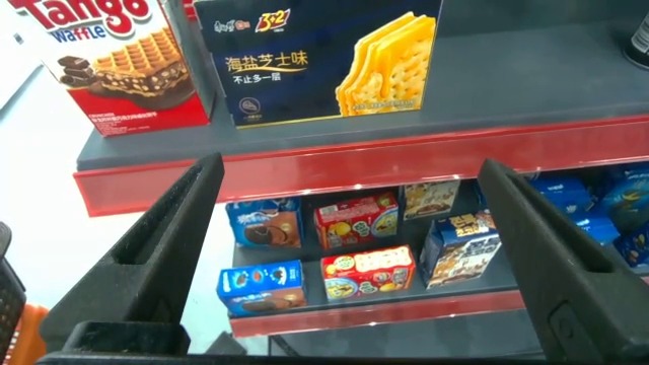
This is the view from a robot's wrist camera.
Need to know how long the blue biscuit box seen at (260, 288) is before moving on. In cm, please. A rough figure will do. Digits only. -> 13
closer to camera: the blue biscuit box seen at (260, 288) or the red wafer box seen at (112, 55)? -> red wafer box
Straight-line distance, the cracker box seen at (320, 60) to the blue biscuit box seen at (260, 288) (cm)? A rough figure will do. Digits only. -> 37
